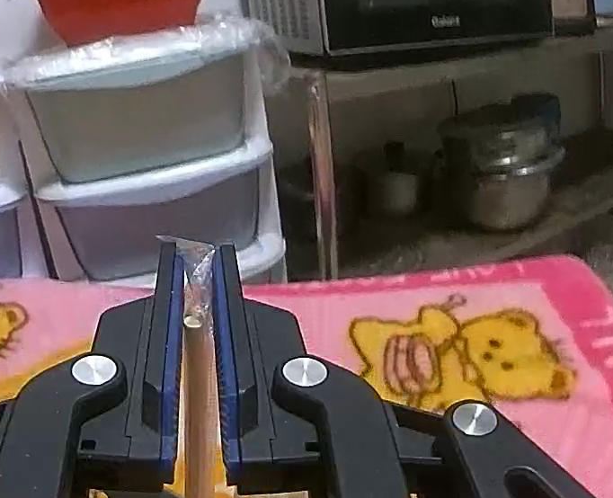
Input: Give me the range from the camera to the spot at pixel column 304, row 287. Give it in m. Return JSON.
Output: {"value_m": 0.656}
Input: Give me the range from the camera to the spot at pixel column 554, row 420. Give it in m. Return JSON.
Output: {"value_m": 0.417}
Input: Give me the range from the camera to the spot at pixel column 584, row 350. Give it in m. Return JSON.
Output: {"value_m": 0.489}
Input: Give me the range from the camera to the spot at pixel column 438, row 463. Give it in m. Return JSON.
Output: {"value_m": 0.077}
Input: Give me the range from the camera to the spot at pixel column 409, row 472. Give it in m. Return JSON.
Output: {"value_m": 0.079}
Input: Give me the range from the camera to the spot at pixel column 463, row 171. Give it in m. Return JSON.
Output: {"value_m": 1.010}
